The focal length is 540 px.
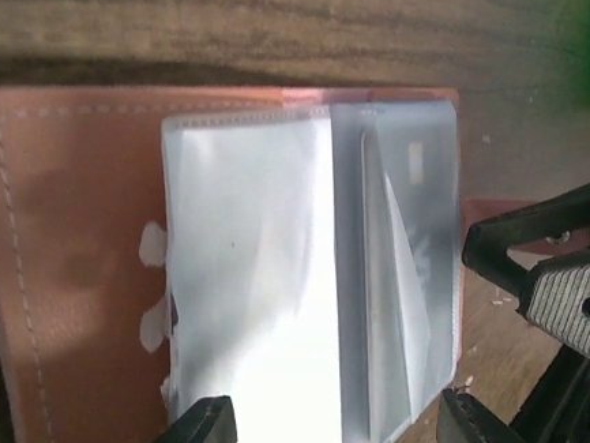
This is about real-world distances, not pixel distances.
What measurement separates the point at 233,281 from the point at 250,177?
20 millimetres

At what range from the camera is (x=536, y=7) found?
253mm

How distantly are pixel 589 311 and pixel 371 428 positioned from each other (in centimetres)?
6.7

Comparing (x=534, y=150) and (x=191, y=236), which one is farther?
(x=534, y=150)

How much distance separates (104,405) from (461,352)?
163 mm

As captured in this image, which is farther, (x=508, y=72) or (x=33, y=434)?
(x=508, y=72)

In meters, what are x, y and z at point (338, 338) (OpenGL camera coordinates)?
(0.011, -0.029, -0.130)

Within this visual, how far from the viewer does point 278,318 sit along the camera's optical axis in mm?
113

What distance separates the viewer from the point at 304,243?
11.7 centimetres

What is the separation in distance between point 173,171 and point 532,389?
0.289 meters

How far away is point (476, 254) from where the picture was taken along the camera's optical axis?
0.562 feet

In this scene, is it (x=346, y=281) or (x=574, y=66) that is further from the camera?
(x=574, y=66)

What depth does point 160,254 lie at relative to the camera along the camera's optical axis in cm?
9.9

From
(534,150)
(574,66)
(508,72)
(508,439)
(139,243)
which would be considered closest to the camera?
(508,439)

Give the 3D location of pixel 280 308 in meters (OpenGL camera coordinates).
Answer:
(-0.003, -0.018, -0.113)

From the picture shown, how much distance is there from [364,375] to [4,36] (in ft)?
0.353

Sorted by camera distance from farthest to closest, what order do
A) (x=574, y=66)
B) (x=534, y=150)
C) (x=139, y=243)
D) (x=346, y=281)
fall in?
(x=574, y=66) > (x=534, y=150) > (x=346, y=281) > (x=139, y=243)

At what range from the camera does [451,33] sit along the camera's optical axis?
0.612 feet

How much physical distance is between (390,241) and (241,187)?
50 millimetres

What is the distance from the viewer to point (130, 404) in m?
0.097

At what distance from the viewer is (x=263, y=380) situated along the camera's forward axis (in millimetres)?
111

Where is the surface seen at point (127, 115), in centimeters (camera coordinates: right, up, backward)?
(-2.8, 1.8, -9.3)

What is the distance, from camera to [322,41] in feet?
0.434
